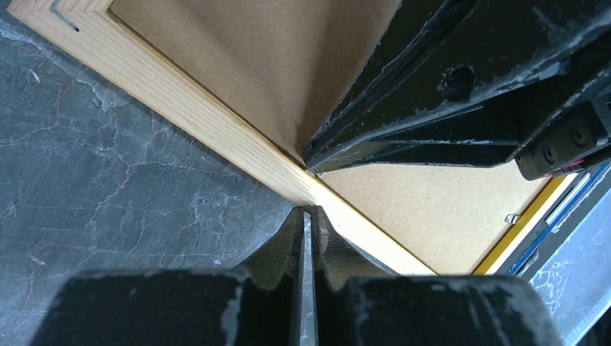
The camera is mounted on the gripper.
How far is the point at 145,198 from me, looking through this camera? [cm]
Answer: Estimated at 13.1 cm.
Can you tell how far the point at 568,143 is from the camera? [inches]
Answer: About 3.4 in from the camera.
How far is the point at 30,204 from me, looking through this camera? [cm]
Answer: Its depth is about 11.3 cm.
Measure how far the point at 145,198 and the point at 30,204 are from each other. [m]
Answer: I get 0.038 m.
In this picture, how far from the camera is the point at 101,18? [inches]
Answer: It's roughly 3.4 in from the lens.
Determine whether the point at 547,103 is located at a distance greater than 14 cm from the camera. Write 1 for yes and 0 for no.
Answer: 0
